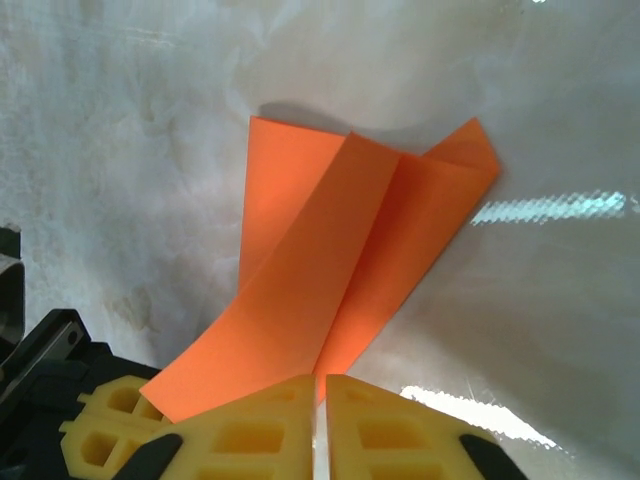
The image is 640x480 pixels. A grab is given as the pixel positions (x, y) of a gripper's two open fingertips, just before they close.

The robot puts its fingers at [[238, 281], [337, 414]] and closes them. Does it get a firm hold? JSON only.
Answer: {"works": true}

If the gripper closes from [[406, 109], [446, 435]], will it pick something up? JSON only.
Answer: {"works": false, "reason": "slips"}

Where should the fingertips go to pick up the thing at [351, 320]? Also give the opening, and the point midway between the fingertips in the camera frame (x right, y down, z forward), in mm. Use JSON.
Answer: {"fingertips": [[268, 248], [368, 373]], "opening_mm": 48, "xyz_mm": [-2, 18, 115]}

